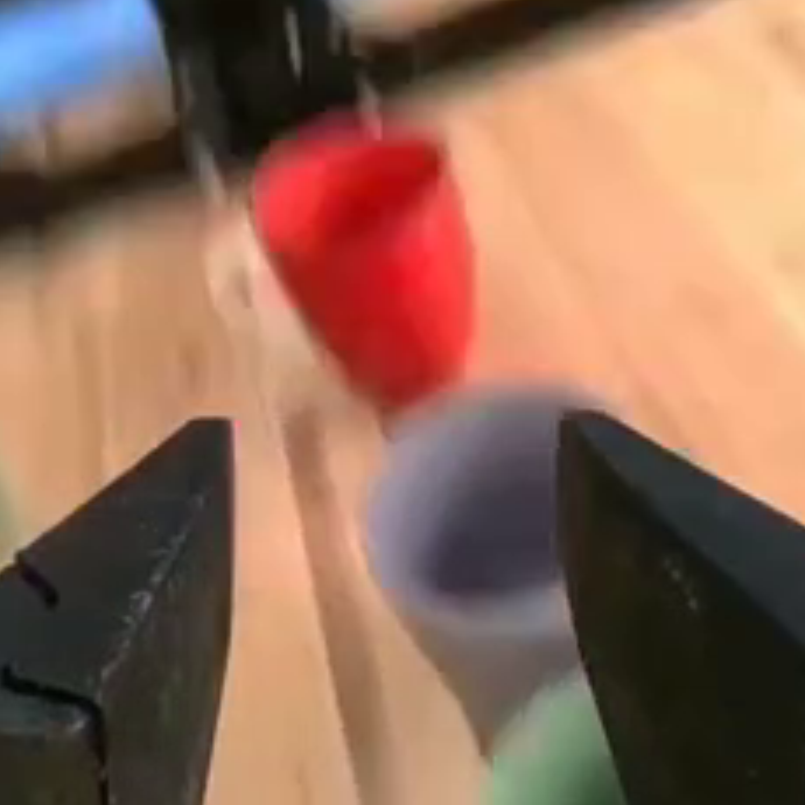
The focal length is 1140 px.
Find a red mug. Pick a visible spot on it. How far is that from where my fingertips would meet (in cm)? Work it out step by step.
Where the fingertips would meet: at (401, 461), depth ≈ 10.9 cm
Red mug: at (358, 211), depth ≈ 49.1 cm
Forward = object depth − fingertip depth = 49.1 − 10.9 = 38.2 cm
Right of the fingertips ≈ 1.9 cm
Down from the fingertips ≈ -4.3 cm
Total distance = √(forward² + right² + down²) = √(38.2² + 1.9² + (-4.3)²) = 38.5 cm
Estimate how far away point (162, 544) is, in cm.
7.5
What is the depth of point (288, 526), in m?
0.484
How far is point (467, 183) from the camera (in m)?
0.631
